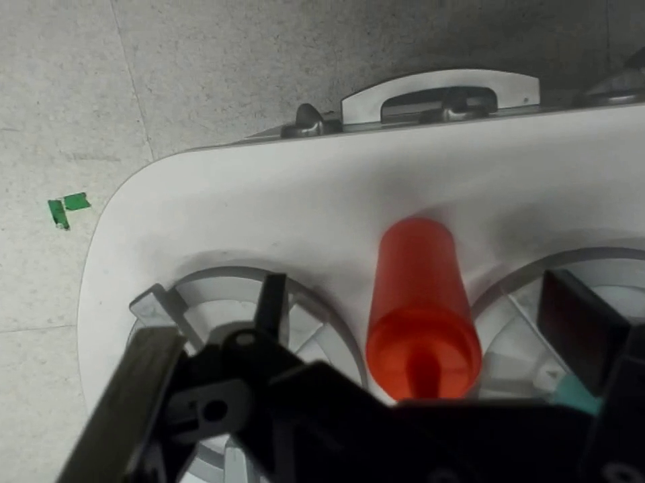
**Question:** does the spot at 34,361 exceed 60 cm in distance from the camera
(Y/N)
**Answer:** Y

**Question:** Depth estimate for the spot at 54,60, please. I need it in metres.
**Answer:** 0.723 m

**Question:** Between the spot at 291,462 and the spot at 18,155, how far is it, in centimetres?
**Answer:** 83.8 cm

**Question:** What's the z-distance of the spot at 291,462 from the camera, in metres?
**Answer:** 0.109 m

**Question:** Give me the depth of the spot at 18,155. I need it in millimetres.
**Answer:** 779 mm

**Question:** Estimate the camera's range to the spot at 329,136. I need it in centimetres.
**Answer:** 21.8 cm

